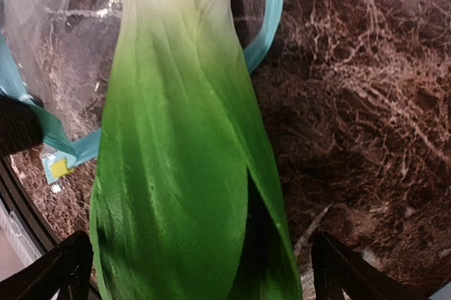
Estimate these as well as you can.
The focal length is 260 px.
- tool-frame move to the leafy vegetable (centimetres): 0.4 left / 3.0 up / 1.2 back
